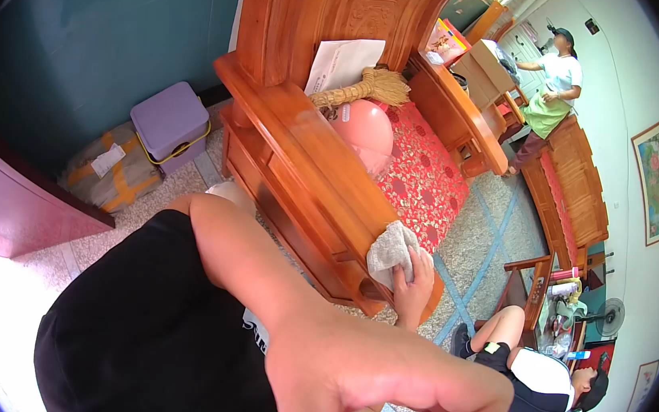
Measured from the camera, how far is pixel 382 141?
1.972ft

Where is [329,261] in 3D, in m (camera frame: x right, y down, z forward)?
(0.000, 0.137, 0.601)

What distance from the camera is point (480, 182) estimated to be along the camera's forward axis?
5.395 feet

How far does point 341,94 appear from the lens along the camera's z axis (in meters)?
0.536

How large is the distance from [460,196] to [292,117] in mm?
731

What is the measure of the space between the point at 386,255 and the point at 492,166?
67.7 centimetres

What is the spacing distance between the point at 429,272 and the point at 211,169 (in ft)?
2.866

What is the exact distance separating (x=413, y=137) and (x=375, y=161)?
1.027 feet

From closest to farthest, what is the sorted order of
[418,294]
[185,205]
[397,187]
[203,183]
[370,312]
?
[185,205], [418,294], [370,312], [397,187], [203,183]

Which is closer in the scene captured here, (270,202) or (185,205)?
(185,205)

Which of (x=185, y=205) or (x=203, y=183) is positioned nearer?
(x=185, y=205)

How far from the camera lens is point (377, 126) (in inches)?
23.47

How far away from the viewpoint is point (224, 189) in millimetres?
519

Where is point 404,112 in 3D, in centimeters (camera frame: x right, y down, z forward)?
(27.9, -34.2, 83.4)

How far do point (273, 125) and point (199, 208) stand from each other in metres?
0.253

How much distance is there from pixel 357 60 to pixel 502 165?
64.4 cm

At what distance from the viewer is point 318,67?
0.491 metres

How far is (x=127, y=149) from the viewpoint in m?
0.623

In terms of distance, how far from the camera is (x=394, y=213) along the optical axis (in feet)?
1.562

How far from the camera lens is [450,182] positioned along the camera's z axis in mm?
855

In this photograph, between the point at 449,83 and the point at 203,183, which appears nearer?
the point at 449,83

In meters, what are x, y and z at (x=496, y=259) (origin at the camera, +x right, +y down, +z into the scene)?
(1.241, 0.390, 1.491)

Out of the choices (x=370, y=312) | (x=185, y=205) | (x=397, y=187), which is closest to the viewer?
(x=185, y=205)
